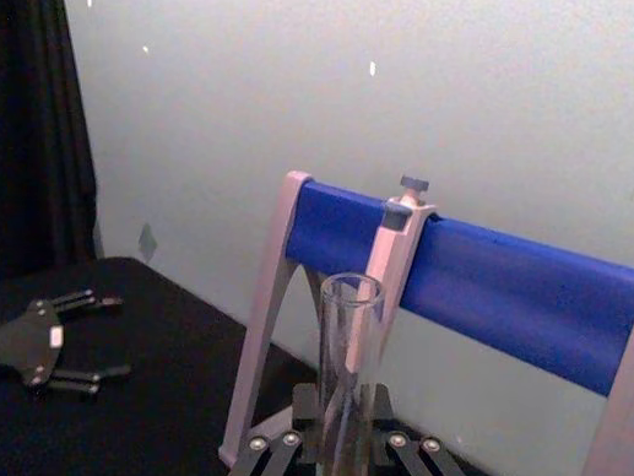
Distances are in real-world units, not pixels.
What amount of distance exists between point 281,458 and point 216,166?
23.02 inches

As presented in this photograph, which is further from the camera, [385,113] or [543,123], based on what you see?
[385,113]

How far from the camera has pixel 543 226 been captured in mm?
383

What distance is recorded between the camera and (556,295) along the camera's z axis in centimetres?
26.7

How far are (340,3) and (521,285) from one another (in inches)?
13.05

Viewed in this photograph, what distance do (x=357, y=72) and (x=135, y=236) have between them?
58.8 centimetres

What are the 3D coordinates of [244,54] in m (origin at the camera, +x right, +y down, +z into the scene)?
(-0.086, -0.219, 0.579)

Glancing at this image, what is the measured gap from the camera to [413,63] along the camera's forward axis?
0.430m

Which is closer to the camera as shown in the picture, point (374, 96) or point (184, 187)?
point (374, 96)

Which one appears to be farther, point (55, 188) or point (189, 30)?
point (55, 188)

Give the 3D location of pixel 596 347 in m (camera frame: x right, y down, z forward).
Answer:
(0.148, 0.058, 0.253)

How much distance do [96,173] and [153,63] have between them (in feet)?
1.071

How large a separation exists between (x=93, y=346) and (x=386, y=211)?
49.6 centimetres

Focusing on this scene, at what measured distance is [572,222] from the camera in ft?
1.205

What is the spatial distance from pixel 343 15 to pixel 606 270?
342mm

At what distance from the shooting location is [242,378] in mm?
443

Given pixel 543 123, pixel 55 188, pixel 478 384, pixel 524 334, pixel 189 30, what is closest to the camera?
pixel 524 334

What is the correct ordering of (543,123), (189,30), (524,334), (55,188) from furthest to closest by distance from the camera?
(55,188)
(189,30)
(543,123)
(524,334)

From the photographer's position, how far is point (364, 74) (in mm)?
469

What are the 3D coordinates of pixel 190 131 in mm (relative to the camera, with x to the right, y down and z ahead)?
(-181, -152, 696)

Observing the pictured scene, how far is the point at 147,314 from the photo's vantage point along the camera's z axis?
716mm

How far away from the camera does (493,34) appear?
14.86 inches

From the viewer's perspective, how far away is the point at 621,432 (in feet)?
0.786
